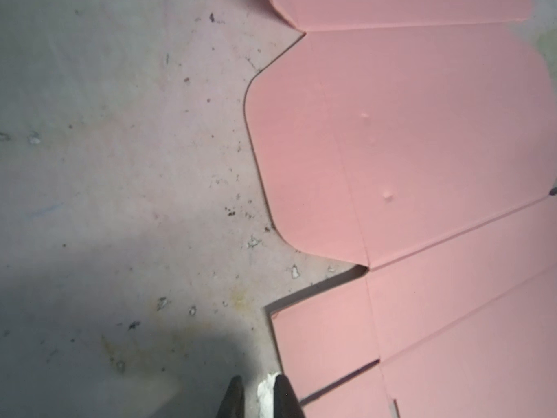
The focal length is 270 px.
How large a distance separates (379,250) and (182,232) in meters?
0.089

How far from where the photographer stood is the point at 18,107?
8.3cm

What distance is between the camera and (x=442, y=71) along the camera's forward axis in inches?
6.42

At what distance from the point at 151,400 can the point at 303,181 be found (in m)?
0.096

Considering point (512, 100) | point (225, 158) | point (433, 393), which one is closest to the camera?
point (225, 158)

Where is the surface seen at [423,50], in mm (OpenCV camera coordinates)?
(76, -77, 159)

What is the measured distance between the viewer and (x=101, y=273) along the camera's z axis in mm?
86

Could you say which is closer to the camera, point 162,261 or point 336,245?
point 162,261

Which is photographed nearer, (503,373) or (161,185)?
(161,185)

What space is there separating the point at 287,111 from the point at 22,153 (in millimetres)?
96

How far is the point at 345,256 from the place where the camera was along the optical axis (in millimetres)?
124

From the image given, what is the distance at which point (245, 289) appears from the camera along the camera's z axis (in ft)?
0.344

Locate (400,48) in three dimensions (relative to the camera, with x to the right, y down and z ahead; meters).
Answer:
(0.061, -0.076, 0.152)

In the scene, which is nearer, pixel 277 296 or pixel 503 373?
pixel 277 296

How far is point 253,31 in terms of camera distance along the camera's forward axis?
120 millimetres

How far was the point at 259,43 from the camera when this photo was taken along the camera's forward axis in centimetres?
12.0

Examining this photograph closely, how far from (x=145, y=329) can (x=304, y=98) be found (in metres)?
0.108

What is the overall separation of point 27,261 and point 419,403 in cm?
17.1

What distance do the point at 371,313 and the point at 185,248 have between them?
0.087 metres

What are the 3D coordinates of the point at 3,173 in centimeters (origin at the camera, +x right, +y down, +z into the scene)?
(-8.5, -1.0, 7.9)

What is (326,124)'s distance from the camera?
0.423ft

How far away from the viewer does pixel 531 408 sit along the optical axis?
162 mm

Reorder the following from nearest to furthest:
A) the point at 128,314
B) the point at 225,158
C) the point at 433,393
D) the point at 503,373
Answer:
the point at 128,314
the point at 225,158
the point at 433,393
the point at 503,373
